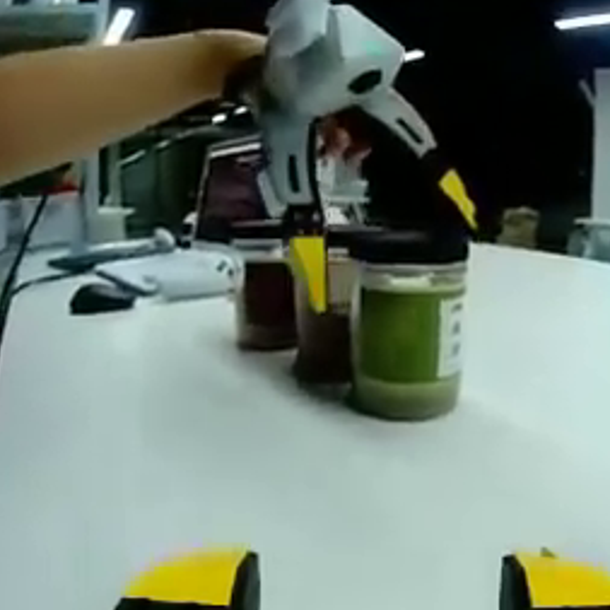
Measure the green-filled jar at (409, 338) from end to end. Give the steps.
Actual size ≈ 12.4 cm
Edges: (409, 232), (409, 418)
Size in the image = 418 − 232 = 186 px
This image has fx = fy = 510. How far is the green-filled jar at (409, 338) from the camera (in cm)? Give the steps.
Distance = focal length × actual size ÷ size in the image = 510 × 12.4 ÷ 186 = 34.0 cm
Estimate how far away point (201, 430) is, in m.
0.32
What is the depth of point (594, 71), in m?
4.90
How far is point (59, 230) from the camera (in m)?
1.93
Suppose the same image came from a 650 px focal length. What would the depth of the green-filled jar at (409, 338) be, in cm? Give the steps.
Distance = focal length × actual size ÷ size in the image = 650 × 12.4 ÷ 186 = 43.3 cm
